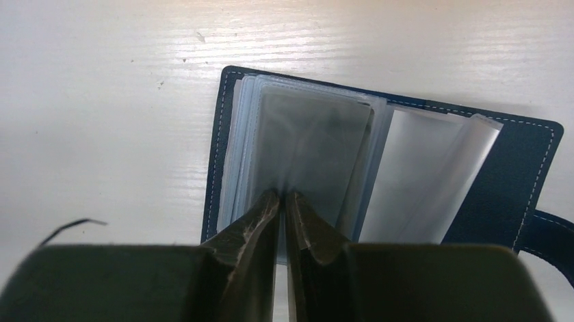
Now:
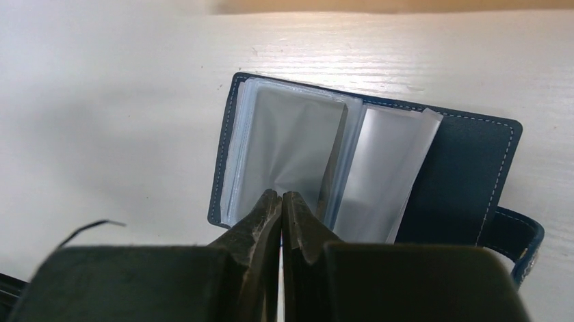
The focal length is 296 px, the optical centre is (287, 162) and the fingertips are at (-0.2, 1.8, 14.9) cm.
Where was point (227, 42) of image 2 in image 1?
[162, 26]
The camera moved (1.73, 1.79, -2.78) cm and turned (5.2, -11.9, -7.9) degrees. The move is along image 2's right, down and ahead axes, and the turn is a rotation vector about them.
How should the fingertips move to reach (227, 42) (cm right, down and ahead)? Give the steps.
In image 1: (162, 26)
Lens distortion: small
With the camera's turn undone = (162, 26) rotated by (-5.2, 11.9, 7.9) degrees = (248, 53)
Shift in x = 248 − 227 = 21 px
Pixels from centre = 248 − 287 = -39 px
Depth = (focal length × move right − pixels from centre × move ahead) ÷ shift = (296 × 1.73 − (-39) × (-2.78)) ÷ 21 = (512.08 − 108.42) ÷ 21 = 403.66 ÷ 21 = 19.2 cm
Right of the camera = (x − centre x) × depth ÷ focal length = (227 − 287) × 19.2 ÷ 296 = -3.9 cm
Down from the camera = (y − centre y) × depth ÷ focal length = (42 − 162) × 19.2 ÷ 296 = -7.8 cm
Offset = (right, down, depth) − fingertips = (-3.9, -7.8, 19.2) − (-0.2, 1.8, 14.9) = (-3.7, -9.6, 4.3) cm
Is that point where the fingertips would close? no
